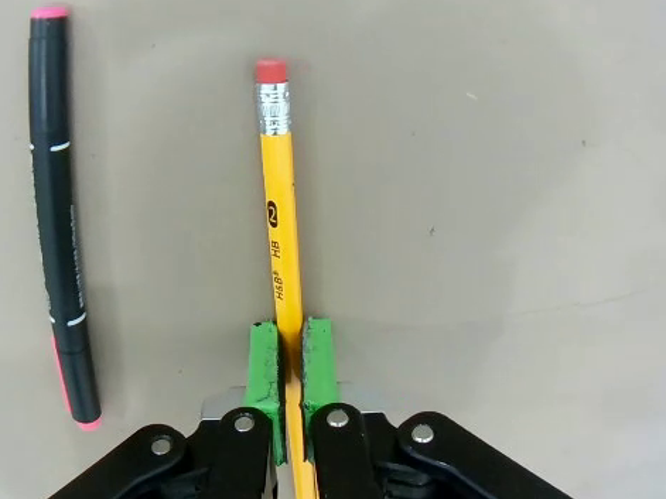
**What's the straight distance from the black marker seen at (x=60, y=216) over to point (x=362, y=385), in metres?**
Measured point to point, the black marker seen at (x=60, y=216) and point (x=362, y=385) are 0.11 metres apart.

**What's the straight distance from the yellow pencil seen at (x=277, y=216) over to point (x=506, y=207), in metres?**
Measured point to point, the yellow pencil seen at (x=277, y=216) and point (x=506, y=207) are 0.06 metres apart.

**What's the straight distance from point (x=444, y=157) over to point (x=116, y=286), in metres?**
Measured point to point, point (x=444, y=157) and point (x=116, y=286) are 0.10 metres apart.

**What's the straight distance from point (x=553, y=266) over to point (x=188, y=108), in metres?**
Measured point to point, point (x=553, y=266) and point (x=188, y=108) are 0.12 metres apart.

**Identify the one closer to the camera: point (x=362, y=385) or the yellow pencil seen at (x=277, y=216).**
Of point (x=362, y=385) and the yellow pencil seen at (x=277, y=216), the camera is closer to the yellow pencil seen at (x=277, y=216).

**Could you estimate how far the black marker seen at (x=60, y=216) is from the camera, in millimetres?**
Relative to the camera, the black marker seen at (x=60, y=216) sits at a depth of 117 millimetres.

